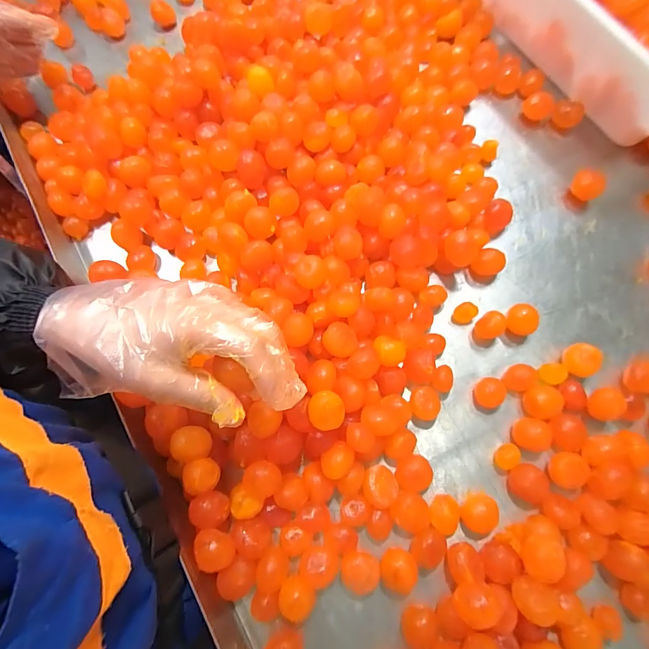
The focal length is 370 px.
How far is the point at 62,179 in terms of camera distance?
1.335 feet

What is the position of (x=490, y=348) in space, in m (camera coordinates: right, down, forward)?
(0.169, 0.024, 0.373)

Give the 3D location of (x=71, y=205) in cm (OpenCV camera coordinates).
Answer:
(-27.5, -13.0, 39.9)

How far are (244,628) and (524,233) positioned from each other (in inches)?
18.39

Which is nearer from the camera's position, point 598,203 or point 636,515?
point 636,515

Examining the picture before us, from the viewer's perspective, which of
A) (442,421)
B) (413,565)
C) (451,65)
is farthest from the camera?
(451,65)

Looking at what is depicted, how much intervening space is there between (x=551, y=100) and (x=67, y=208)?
558mm

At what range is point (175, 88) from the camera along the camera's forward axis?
1.351ft

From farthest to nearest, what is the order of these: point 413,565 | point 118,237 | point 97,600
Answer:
point 118,237 → point 413,565 → point 97,600

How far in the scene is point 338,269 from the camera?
1.167ft

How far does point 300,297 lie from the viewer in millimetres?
353

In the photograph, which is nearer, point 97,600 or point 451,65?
point 97,600

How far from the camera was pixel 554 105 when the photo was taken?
42.1 cm

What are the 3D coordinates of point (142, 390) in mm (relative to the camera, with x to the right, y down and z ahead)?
(-109, 40, 221)

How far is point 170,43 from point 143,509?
576mm

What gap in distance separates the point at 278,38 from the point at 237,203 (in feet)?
0.78

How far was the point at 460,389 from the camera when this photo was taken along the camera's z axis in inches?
14.35

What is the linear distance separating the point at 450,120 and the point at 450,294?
20.7cm

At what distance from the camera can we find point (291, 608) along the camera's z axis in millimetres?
291

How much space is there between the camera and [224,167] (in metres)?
0.40

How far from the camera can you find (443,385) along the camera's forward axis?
0.35 meters

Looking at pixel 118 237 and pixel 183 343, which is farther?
pixel 118 237

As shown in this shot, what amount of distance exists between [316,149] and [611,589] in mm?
501
